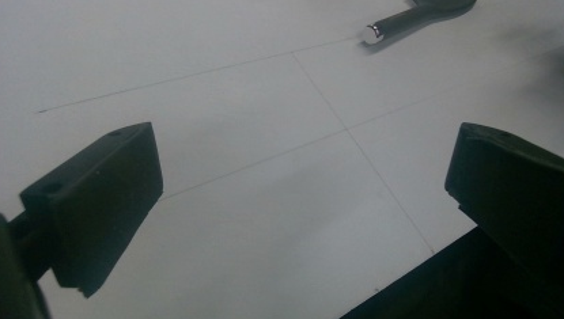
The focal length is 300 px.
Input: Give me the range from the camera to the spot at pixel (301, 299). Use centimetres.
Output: Depth: 16.6 cm.
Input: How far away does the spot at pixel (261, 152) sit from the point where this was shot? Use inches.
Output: It's roughly 8.3 in from the lens.
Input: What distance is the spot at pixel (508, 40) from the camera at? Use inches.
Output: I'd say 13.4 in.
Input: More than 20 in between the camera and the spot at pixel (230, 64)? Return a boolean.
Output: false
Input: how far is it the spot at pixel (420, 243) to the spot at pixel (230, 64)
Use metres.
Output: That's roughly 0.201 m.
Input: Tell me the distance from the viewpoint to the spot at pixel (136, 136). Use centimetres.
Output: I'd estimate 7.8 cm.
